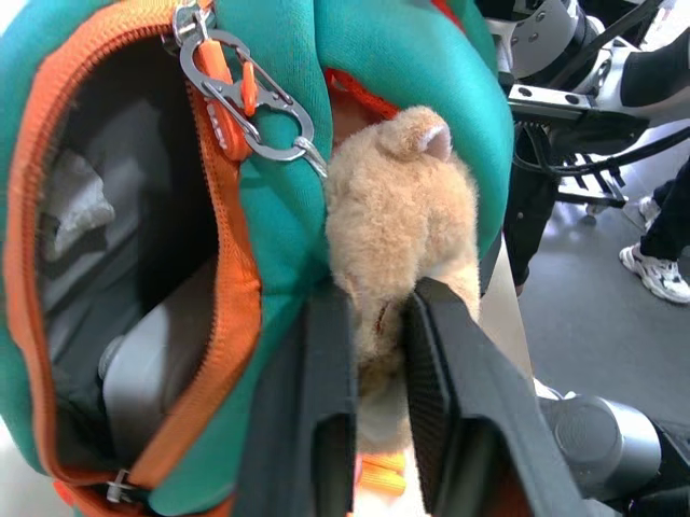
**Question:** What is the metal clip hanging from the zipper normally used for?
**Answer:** It is normally used to clip things such as keys or straps together so they can be attached and removed quickly.

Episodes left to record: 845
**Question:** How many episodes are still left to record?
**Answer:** 845 episodes

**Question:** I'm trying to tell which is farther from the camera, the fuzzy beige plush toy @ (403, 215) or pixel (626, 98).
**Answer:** pixel (626, 98)

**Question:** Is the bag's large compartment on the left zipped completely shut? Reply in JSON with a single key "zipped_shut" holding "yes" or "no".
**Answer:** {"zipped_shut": "no"}

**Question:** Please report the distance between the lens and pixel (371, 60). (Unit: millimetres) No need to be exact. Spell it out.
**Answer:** ninety-four millimetres

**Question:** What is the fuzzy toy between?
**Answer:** The two black gripper fingers

